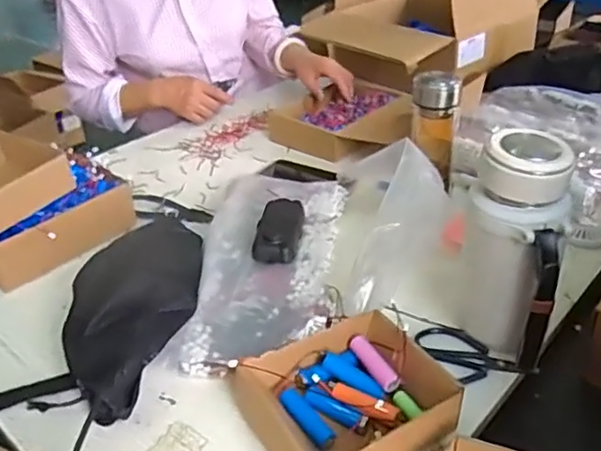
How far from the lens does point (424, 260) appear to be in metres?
0.717

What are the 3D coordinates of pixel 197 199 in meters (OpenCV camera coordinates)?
(-0.159, -0.041, 0.950)

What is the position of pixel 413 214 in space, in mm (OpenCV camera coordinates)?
(123, -12, 655)

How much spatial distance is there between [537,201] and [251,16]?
0.888 metres

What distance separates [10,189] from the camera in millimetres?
753

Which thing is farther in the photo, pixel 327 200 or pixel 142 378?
pixel 327 200

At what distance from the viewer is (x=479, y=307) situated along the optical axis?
2.058 feet

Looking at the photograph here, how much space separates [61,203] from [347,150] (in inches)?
19.19

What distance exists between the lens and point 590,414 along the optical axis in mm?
667

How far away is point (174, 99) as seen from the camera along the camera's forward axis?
1.164m

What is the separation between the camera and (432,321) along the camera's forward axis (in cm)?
68.8

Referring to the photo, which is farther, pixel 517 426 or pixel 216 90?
pixel 216 90

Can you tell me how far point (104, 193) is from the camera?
847 mm

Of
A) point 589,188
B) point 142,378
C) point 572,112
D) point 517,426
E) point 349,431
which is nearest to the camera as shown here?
point 349,431

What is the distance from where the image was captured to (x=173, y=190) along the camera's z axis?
3.207ft

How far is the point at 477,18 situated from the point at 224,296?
2.695 ft

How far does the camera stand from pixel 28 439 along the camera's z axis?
0.574 meters

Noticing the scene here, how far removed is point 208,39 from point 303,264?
2.255 ft

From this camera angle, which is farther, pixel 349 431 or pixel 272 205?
pixel 272 205

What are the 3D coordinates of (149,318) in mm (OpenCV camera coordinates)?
(-147, 91, 602)

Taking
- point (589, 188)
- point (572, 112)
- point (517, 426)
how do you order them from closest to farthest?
1. point (517, 426)
2. point (589, 188)
3. point (572, 112)

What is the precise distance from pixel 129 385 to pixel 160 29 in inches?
31.79

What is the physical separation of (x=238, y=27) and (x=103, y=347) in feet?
2.790
